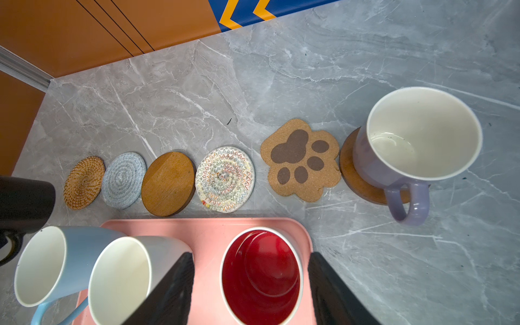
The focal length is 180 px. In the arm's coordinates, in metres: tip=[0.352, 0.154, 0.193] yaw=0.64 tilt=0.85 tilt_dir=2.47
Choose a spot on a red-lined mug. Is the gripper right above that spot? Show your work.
Red-lined mug: pixel (267, 283)
Spot straight below the gripper: (286, 240)
Error right in the image: about -0.028 m
Error up in the image: about -0.049 m
Image right, in the arm's axes = (cos(yaw), sin(yaw)) = (cos(0.64), sin(0.64)) = (0.802, 0.597)
Image up, in the arm's axes = (-sin(yaw), cos(yaw)) = (-0.597, 0.802)
Move = error right * image right + error up * image up = -0.028 * (0.802, 0.597) + (-0.049) * (-0.597, 0.802) = (0.007, -0.056) m
Goal = tip + move = (0.352, 0.154) + (0.007, -0.056) = (0.359, 0.098) m
Distance to move = sqrt(0.007^2 + (-0.056)^2) = 0.056 m
Lined up (within 0.02 m)? 0.056 >= 0.02, so no
